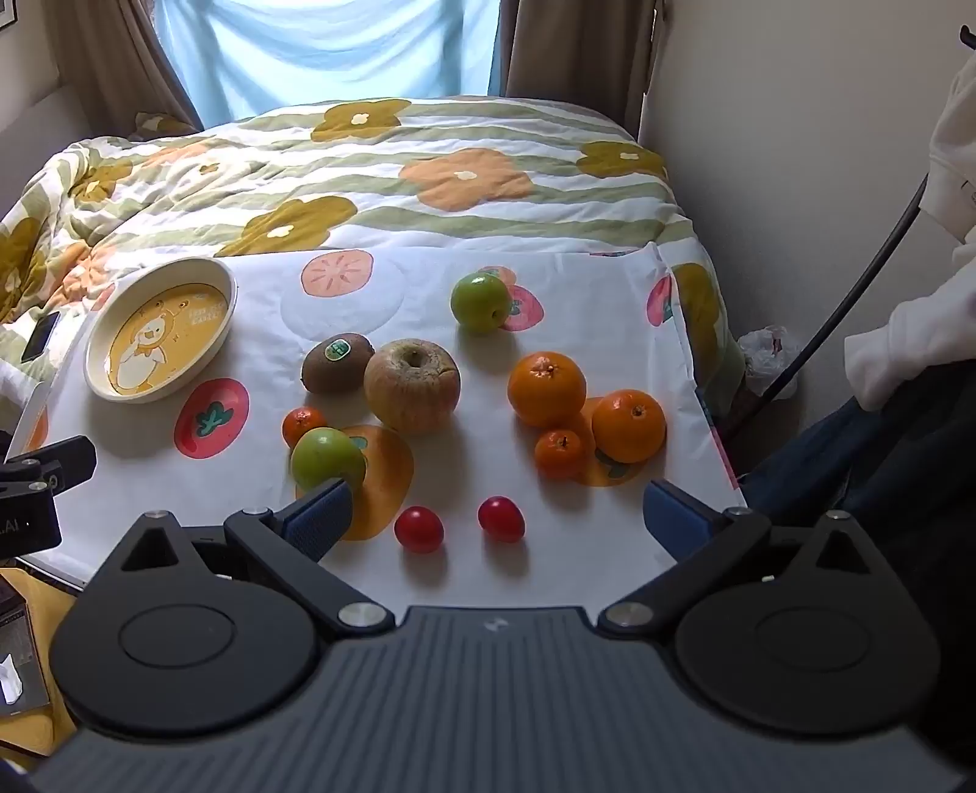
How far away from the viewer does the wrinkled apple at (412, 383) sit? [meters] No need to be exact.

Maybe 0.31 meters.

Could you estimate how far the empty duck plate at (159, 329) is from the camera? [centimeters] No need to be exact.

About 40 centimeters from the camera.

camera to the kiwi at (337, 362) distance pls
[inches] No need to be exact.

I'd say 14 inches.

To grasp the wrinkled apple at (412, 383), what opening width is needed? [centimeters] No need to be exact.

My estimate is 7 centimeters.

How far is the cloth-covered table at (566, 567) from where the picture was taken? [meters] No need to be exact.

Close to 0.30 meters.

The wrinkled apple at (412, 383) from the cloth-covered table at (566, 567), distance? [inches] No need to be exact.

Best guess: 7 inches.

